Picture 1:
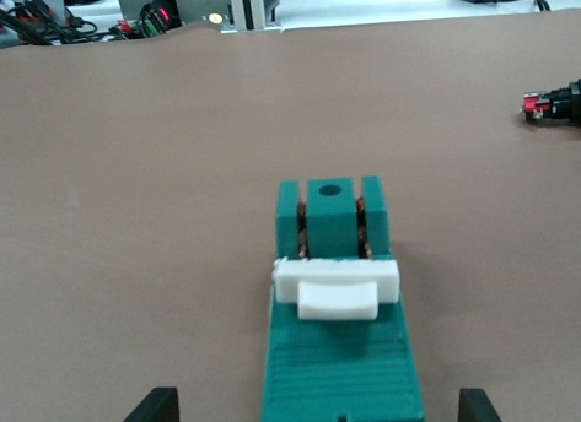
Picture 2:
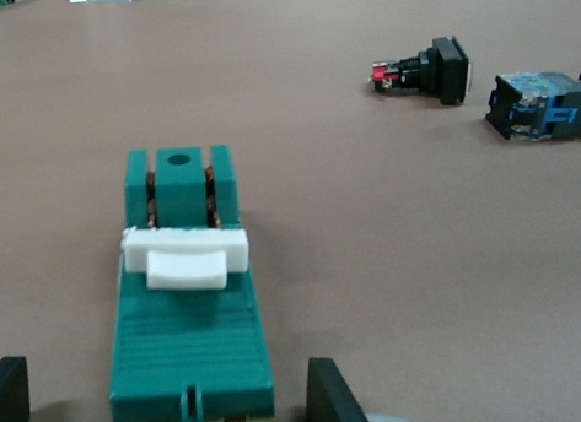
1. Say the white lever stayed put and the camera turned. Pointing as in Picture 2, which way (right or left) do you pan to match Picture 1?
left
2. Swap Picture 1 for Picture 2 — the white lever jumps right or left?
left
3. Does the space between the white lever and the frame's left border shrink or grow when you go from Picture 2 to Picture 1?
grow
